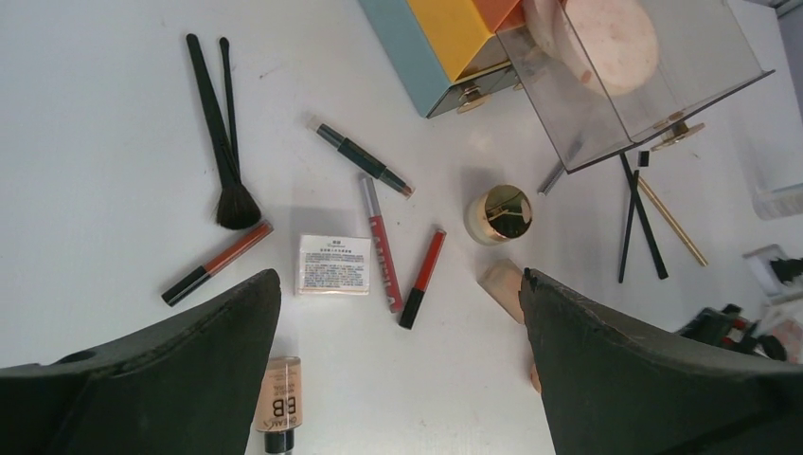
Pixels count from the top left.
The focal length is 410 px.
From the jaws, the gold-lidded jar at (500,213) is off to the right as seen in the photo.
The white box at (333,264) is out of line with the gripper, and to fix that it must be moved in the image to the right.
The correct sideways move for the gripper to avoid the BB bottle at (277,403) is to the right.
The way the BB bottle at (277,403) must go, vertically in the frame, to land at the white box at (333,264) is up.
